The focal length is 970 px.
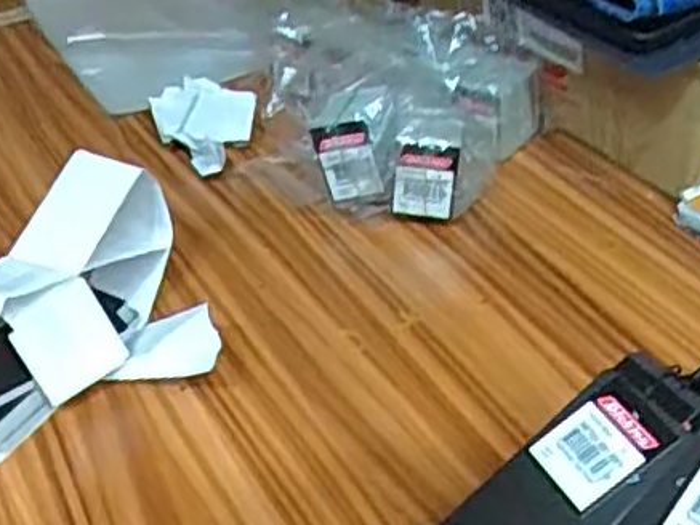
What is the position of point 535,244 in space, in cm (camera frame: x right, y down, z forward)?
(11.3, -1.1, 59.4)

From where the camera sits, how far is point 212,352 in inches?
19.10

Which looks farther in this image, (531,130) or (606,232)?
(531,130)

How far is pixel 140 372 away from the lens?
0.51m

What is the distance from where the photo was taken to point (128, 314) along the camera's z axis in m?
0.55

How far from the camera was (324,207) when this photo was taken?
2.028ft

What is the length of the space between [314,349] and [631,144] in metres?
0.25

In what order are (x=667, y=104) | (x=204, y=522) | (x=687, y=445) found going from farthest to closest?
(x=667, y=104) > (x=204, y=522) > (x=687, y=445)

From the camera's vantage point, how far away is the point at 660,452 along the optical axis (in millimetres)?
383

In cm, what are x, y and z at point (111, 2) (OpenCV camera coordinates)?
(-21.6, -23.6, 88.1)

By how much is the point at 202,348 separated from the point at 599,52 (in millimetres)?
300

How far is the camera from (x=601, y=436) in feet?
1.29

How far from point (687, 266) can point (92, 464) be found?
1.138 ft

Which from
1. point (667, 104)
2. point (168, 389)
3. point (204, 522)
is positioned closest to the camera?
point (204, 522)

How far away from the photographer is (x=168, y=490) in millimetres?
465

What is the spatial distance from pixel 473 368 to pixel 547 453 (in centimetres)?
12.6

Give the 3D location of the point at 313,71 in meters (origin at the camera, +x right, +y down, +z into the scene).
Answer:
(-0.025, -0.130, 0.662)

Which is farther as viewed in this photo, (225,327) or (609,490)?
(225,327)

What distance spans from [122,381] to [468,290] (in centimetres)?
20.2

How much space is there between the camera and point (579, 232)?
1.958 ft

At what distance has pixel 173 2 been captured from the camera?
0.86 m

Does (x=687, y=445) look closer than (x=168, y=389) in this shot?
Yes

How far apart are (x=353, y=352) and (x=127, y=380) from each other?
12.1 centimetres
